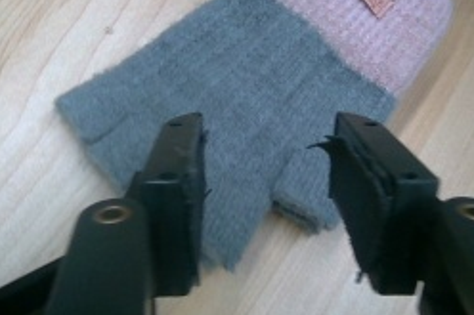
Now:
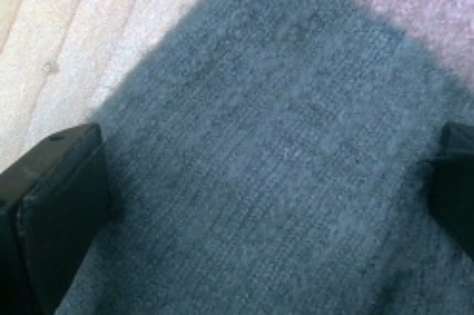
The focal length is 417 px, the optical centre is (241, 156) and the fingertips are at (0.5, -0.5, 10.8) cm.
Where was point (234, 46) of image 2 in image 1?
[222, 25]
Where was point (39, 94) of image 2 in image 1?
[99, 43]
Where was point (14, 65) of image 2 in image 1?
[86, 26]
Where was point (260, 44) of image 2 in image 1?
[236, 26]
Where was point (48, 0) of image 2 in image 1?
out of view
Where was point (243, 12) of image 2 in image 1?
[229, 9]
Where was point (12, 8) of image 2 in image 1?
out of view
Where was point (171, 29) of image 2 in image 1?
[189, 13]
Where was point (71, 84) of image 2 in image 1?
[120, 40]
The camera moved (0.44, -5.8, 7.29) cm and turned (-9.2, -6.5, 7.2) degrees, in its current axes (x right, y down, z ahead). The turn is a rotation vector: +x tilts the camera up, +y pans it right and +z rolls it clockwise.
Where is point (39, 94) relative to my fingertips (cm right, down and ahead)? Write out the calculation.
Same point in image 1: (99, 43)
Lens distortion: small
With the camera's turn undone = (99, 43) rotated by (9.2, 6.5, -7.2) degrees = (126, -11)
Disparity in y = -11 - 94 = -105 px
Pixels from centre = -11 - 156 = -167 px
Depth = (focal length · move down - pixels from centre · move ahead) / disparity = (417 · (-5.8) - (-167) · 7.29) / (-105) = (-2418.6 - (-1217.43)) / (-105) = -1201.17 / (-105) = 11.4 cm
Right of the camera = (x - centre x) · depth / focal length = (39 - 241) · 11.4 / 417 = -5.5 cm
Down from the camera = (y - centre y) · depth / focal length = (94 - 156) · 11.4 / 417 = -1.7 cm
From the fingertips = (right, down, depth) - fingertips = (-5.5, -1.7, 11.4) - (0.5, -0.5, 10.8) = (-6.0, -1.2, 0.6) cm
Between the fingers? no
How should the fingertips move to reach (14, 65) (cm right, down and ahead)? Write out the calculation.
Same point in image 1: (86, 26)
Lens distortion: small
With the camera's turn undone = (86, 26) rotated by (9.2, 6.5, -7.2) degrees = (111, -27)
Disparity in x = 111 - 14 = 97 px
Pixels from centre = 111 - 241 = -130 px
Depth = (focal length · move right - pixels from centre · move ahead) / disparity = (417 · 0.44 - (-130) · 7.29) / 97 = (183.48 - (-947.7)) / 97 = 1131.18 / 97 = 11.7 cm
Right of the camera = (x - centre x) · depth / focal length = (14 - 241) · 11.7 / 417 = -6.4 cm
Down from the camera = (y - centre y) · depth / focal length = (65 - 156) · 11.7 / 417 = -2.6 cm
From the fingertips = (right, down, depth) - fingertips = (-6.4, -2.6, 11.7) - (0.5, -0.5, 10.8) = (-6.9, -2.1, 0.9) cm
Between the fingers? no
